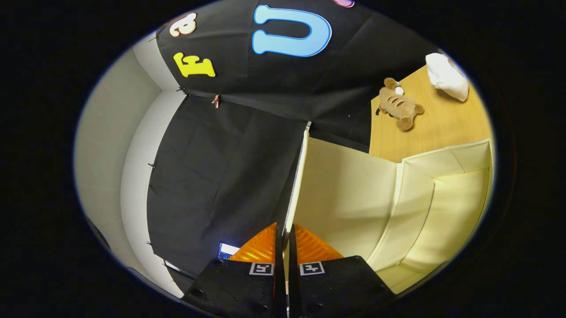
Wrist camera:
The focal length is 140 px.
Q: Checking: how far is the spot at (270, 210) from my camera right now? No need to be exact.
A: I'd say 0.83 meters.
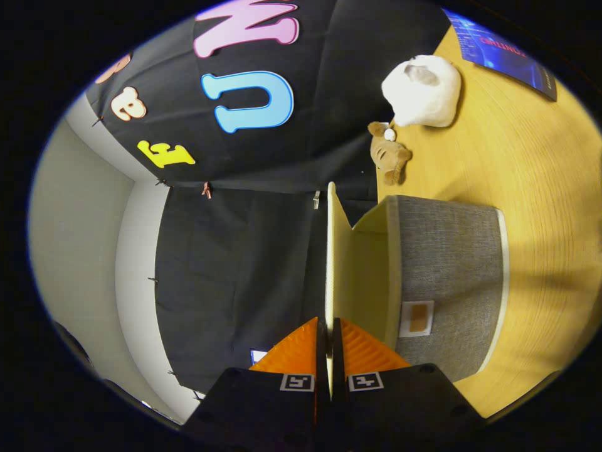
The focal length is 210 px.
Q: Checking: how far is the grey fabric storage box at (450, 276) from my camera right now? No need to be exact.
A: I'd say 0.15 meters.
